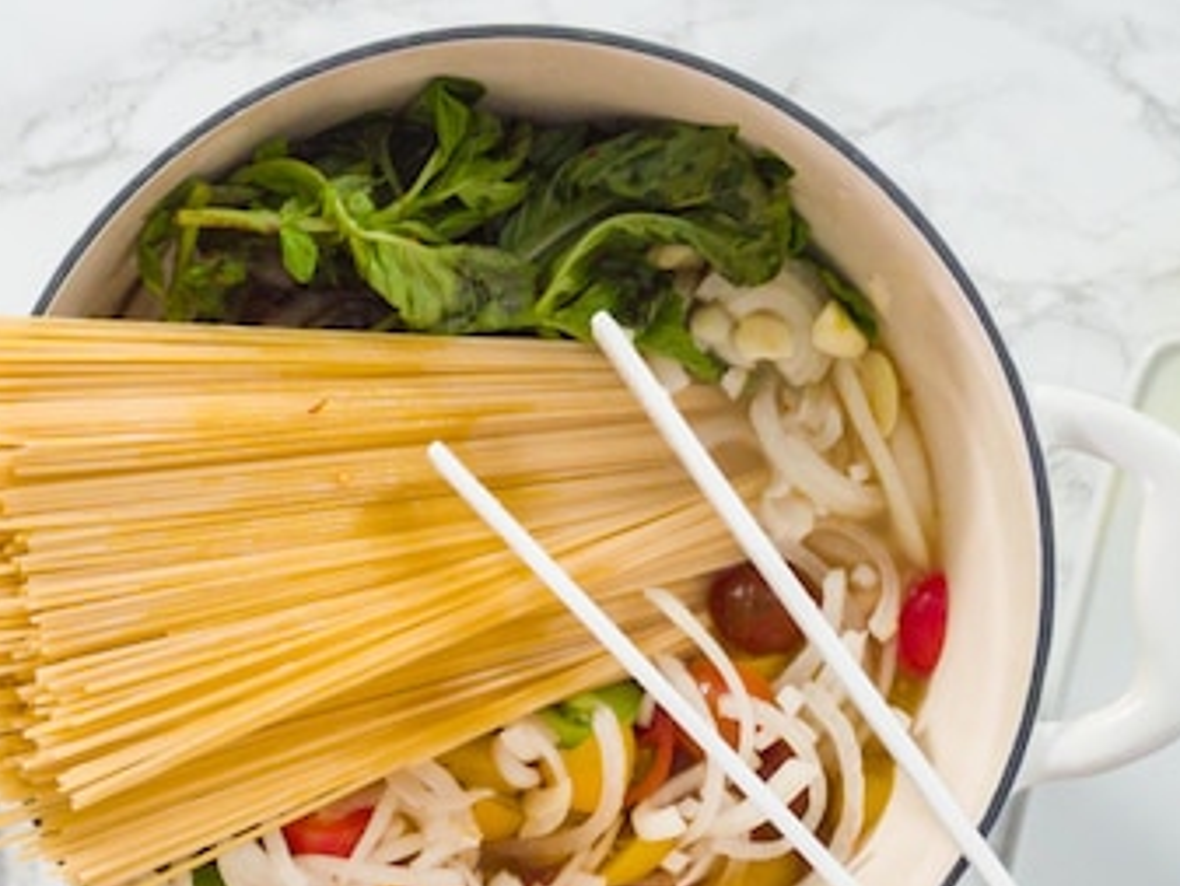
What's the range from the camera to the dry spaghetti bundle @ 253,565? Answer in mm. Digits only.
773

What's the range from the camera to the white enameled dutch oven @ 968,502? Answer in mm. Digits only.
812

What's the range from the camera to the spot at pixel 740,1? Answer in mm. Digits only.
925

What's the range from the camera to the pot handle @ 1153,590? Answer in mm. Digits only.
757

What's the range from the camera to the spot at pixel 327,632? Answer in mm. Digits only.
775

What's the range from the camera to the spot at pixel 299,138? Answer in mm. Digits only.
791

